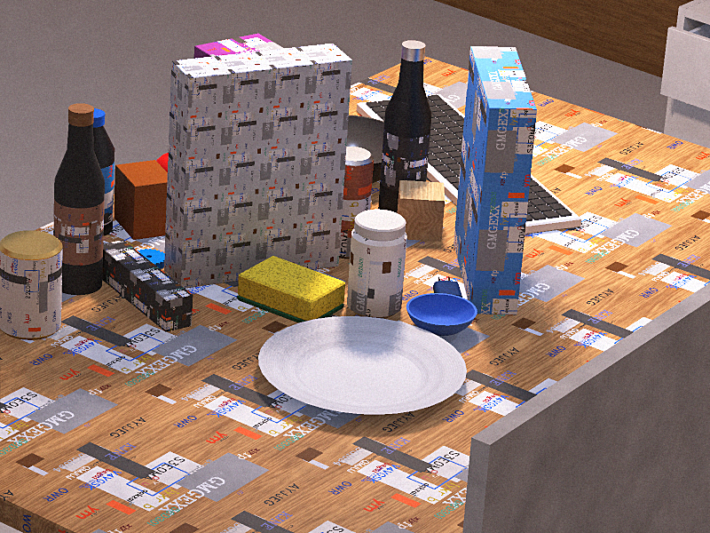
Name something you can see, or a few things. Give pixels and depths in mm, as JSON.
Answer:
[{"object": "box", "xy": [256, 162], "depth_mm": 3364}, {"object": "block", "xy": [141, 199], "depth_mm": 3491}]

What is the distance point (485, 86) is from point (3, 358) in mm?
654

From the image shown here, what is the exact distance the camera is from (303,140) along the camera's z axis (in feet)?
11.088

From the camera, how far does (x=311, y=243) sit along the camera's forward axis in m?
3.449

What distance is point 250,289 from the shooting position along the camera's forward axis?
3.360 m

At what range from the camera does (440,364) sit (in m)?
3.237

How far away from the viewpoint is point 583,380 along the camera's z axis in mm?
2608

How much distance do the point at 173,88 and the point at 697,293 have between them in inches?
31.90

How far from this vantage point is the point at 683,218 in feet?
12.055

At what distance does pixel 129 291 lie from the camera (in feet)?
10.989

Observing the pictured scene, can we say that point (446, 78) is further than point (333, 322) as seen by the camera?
Yes

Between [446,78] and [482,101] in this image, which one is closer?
[482,101]

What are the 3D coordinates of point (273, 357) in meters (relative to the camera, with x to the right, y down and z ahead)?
(-0.094, 0.105, 3.222)

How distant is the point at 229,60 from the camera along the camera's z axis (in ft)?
10.931

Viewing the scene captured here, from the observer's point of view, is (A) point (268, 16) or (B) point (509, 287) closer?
(B) point (509, 287)

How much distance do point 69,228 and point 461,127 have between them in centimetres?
74.1

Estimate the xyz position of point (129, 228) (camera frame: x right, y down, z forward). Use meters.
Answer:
(-0.285, -0.048, 3.520)

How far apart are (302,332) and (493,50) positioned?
44.2cm
